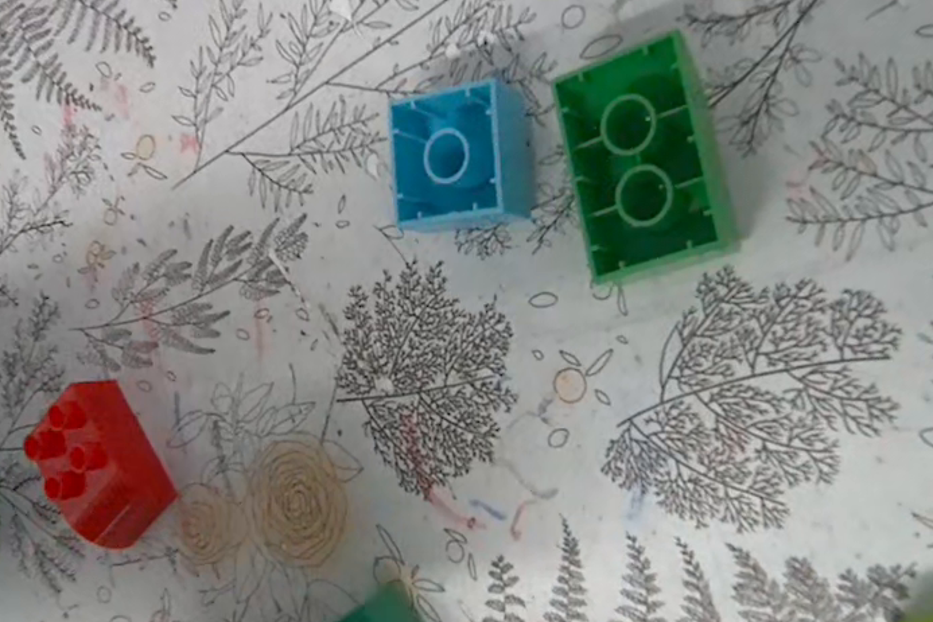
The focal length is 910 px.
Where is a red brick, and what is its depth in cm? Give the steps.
Location: (101, 457)
Edges: (59, 397), (138, 538)
Apparent size = √((138 - 59)² + (538 - 397)²) = 162 px
Real size ≈ 5.2 cm
Distance = focal length · real size / apparent size = 910 · 5.2 / 162 = 29.2 cm
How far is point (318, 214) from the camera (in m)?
0.280
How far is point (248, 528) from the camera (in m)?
0.298
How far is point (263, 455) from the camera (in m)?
0.294
